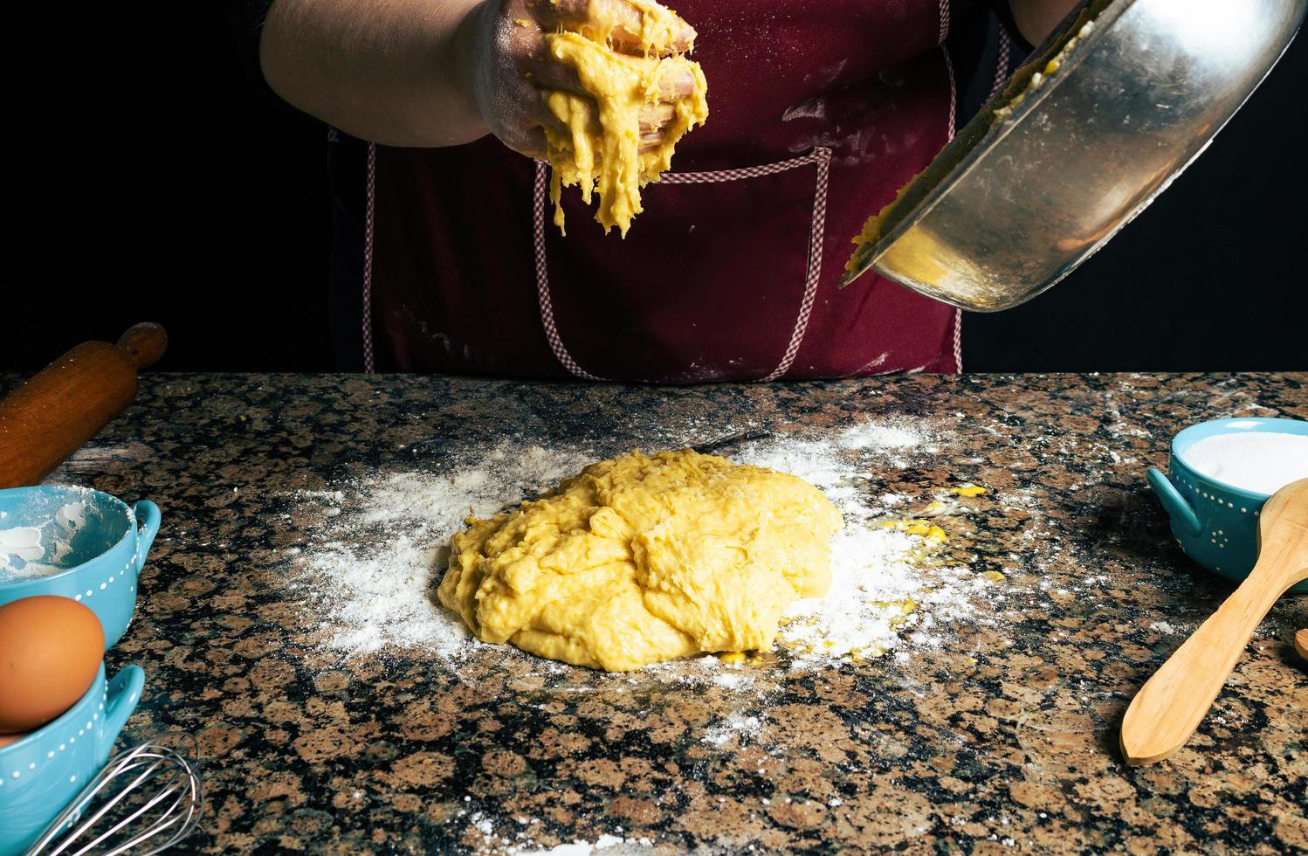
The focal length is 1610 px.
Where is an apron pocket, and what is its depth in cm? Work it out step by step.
Pixel: (687, 276)
Endpoints: (540, 318), (820, 237)
Size in pixels = √((820 − 540)² + (318 − 237)²) = 291 px
Real size ≈ 21.5 cm
Distance from the camera = focal length × real size ÷ size in pixels = 1610 × 21.5 ÷ 291 = 119.0 cm
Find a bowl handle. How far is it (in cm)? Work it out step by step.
Pixel: (120, 704)
Endpoints: (99, 762), (134, 666)
Size in pixels = √((134 − 99)² + (762 − 666)²) = 102 px
Real size ≈ 4.8 cm
Distance from the camera = focal length × real size ÷ size in pixels = 1610 × 4.8 ÷ 102 = 75.8 cm
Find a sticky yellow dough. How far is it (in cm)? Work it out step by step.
Pixel: (643, 563)
Endpoints: (440, 590), (840, 524)
Size in pixels = √((840 − 440)² + (590 − 524)²) = 405 px
Real size ≈ 22.8 cm
Distance from the camera = focal length × real size ÷ size in pixels = 1610 × 22.8 ÷ 405 = 90.6 cm
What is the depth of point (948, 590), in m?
0.923
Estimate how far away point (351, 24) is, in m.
1.015
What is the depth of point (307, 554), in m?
0.963
